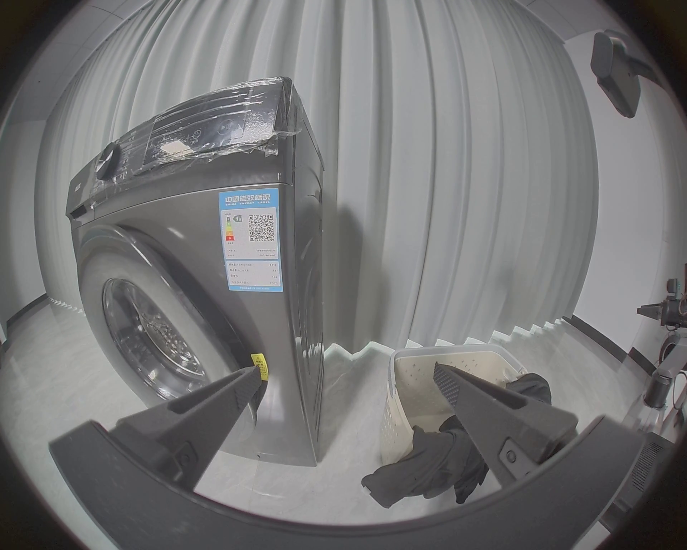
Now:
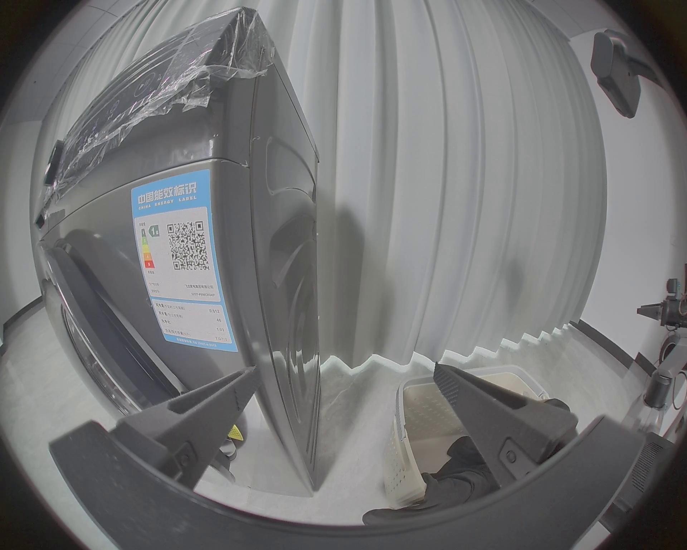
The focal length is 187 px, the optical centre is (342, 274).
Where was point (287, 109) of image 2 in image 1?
[307, 142]
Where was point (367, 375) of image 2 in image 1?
[366, 360]
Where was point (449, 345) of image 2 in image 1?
[442, 334]
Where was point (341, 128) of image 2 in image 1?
[342, 138]
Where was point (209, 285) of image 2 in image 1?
[272, 249]
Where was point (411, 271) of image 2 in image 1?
[404, 264]
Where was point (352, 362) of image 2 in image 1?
[352, 348]
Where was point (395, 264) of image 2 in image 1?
[390, 258]
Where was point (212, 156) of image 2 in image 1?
[279, 181]
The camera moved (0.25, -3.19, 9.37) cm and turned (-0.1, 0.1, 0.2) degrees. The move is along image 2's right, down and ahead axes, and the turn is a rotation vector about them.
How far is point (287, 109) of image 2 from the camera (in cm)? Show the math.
In image 1: (307, 142)
Lens distortion: too large to triangulate
Depth ≈ 14.1 cm
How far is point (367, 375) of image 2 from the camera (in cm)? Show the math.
In image 1: (366, 360)
Lens distortion: too large to triangulate
Depth ≈ 79.3 cm
